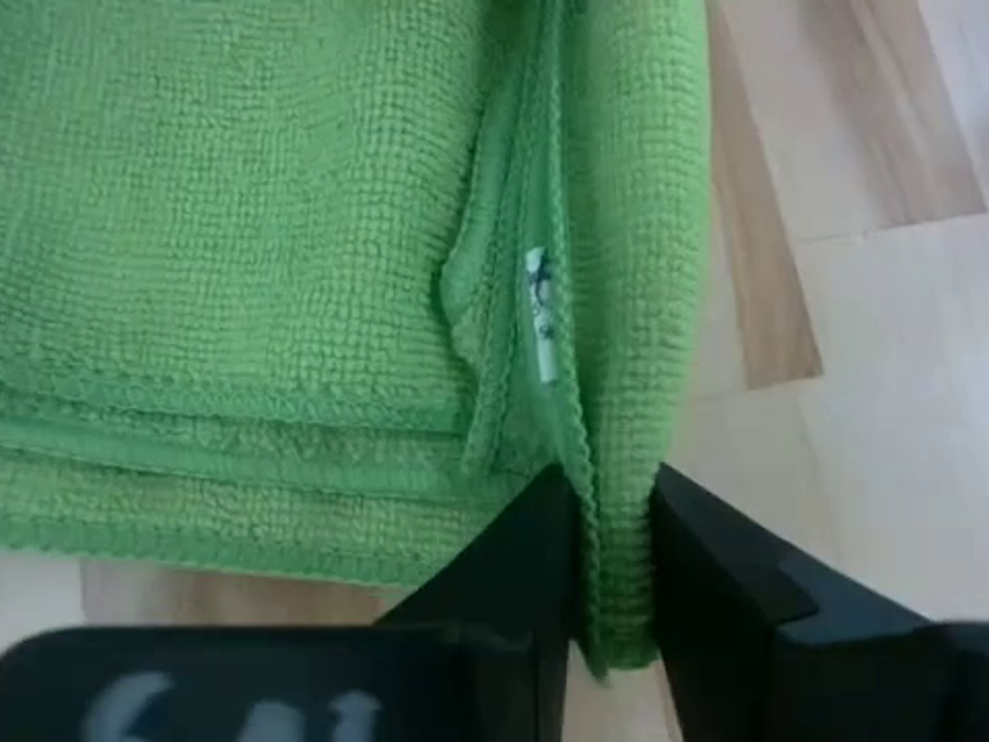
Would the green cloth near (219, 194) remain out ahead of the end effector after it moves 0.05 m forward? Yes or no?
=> no
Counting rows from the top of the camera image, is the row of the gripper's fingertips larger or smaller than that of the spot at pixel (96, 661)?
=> smaller
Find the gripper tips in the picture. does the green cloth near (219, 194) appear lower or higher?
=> higher
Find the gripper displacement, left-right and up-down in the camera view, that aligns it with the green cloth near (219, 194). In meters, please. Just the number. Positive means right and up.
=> [-0.067, 0.046]
